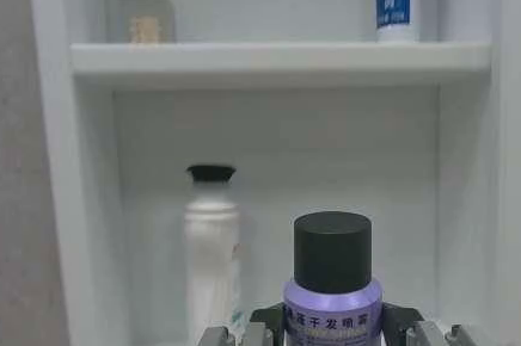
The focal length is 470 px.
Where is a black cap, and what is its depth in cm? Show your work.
Pixel: (333, 240)
Opposite edges: (294, 252), (371, 252)
Size in the image = 371 - 294 = 77 px
Physical size ≈ 3.2 cm
Distance from the camera = focal length · physical size / size in the image = 470 · 3.2 / 77 = 19.5 cm
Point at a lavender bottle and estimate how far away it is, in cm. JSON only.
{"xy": [333, 297], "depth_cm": 19.4}
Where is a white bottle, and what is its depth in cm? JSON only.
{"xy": [210, 217], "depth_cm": 31.5}
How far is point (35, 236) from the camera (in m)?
0.35
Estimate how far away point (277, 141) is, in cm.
37.0
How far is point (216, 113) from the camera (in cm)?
36.1
